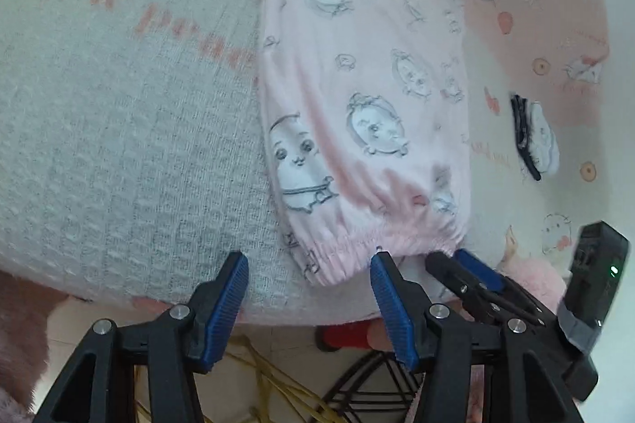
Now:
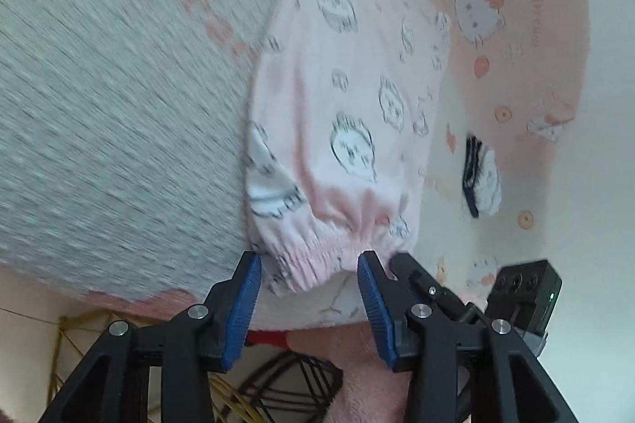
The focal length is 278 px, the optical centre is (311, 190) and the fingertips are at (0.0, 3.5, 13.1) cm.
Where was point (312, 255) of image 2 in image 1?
[341, 248]
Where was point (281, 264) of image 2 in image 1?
[310, 258]
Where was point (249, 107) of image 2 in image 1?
[257, 104]
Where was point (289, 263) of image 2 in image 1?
[318, 257]
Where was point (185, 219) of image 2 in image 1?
[213, 218]
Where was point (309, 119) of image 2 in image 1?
[319, 105]
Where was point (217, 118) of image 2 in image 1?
[227, 120]
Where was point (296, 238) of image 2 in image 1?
[324, 231]
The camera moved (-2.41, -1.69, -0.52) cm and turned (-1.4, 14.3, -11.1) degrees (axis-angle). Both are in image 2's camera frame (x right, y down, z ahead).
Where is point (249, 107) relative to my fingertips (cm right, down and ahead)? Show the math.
In image 1: (257, 104)
Lens distortion: small
Without the rotation = (257, 104) rotated by (1.4, -14.3, 11.1) degrees = (200, 73)
Shift in x = 200 - 249 = -49 px
Pixels from centre = 200 - 311 = -111 px
Depth = (focal length × move right - pixels from centre × move ahead) / shift = (278 × (-2.41) - (-111) × (-0.52)) / (-49) = (-669.98 - 57.72) / (-49) = -727.7 / (-49) = 14.9 cm
Right of the camera ≈ -3.5 cm
Down from the camera ≈ -4.7 cm
From the fingertips = (right, down, depth) - fingertips = (-3.5, -4.7, 14.9) - (0.0, 3.5, 13.1) = (-3.5, -8.2, 1.8) cm
Between the fingers? no
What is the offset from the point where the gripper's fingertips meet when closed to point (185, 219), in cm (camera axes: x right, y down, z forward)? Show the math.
In image 1: (213, 218)
Lens distortion: small
Without the rotation = (213, 218) rotated by (1.4, -14.3, 11.1) degrees = (123, 185)
Shift in x = 123 - 185 = -62 px
Pixels from centre = 123 - 311 = -188 px
Depth = (focal length × move right - pixels from centre × move ahead) / shift = (278 × (-2.41) - (-188) × (-0.52)) / (-62) = (-669.98 - 97.76) / (-62) = -767.74 / (-62) = 12.4 cm
Right of the camera ≈ -6.1 cm
Down from the camera ≈ 1.4 cm
From the fingertips = (right, down, depth) - fingertips = (-6.1, 1.4, 12.4) - (0.0, 3.5, 13.1) = (-6.1, -2.1, -0.7) cm
Between the fingers? no
